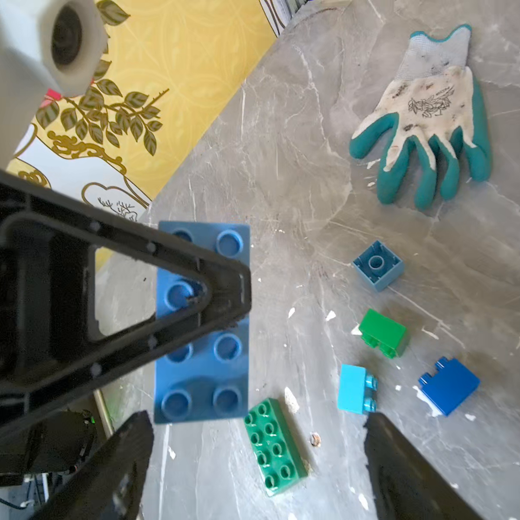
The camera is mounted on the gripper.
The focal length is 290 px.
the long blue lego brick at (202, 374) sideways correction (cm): left: 2
